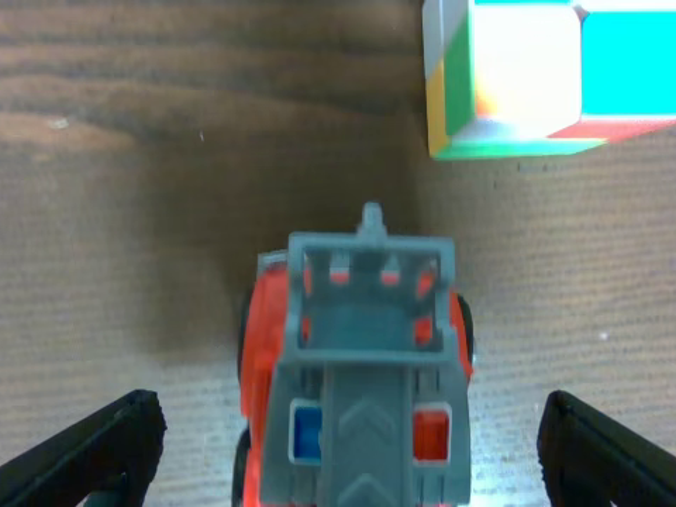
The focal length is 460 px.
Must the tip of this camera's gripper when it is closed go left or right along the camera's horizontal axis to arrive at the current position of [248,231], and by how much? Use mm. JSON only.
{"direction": "left", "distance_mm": 29}

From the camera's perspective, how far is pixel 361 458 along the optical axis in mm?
73

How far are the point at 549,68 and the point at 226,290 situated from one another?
111 millimetres

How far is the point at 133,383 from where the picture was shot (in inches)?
5.94

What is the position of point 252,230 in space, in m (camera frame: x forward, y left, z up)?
(0.150, 0.028, 0.008)

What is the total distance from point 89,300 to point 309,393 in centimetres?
10.3

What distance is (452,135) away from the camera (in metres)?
0.121

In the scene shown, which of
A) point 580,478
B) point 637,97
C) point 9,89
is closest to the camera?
point 580,478

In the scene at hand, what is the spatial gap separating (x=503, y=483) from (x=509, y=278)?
0.071 m

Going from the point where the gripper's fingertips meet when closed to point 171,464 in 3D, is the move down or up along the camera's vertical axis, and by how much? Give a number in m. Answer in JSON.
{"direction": "down", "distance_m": 0.036}

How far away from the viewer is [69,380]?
0.150m

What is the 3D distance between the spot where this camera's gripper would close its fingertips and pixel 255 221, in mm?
76

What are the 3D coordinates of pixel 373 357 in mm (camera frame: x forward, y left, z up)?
(75, -6, -17)

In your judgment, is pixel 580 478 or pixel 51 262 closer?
pixel 580 478

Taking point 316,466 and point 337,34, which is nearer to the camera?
point 316,466

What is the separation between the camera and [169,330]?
15.1 cm

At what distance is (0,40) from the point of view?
147 mm

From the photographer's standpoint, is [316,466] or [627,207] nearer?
[316,466]

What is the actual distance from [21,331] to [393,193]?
0.130m

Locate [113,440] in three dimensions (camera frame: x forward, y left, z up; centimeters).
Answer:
(8.1, 4.0, -3.3)

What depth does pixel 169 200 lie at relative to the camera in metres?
0.149

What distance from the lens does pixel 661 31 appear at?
0.102m

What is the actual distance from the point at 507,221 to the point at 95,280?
13.8cm

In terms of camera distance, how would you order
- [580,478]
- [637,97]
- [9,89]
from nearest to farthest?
[580,478] → [637,97] → [9,89]

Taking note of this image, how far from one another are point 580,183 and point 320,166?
0.087m

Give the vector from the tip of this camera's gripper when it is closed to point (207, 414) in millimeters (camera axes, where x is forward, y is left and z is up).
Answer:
(57, 43, -20)

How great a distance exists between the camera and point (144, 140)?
149mm
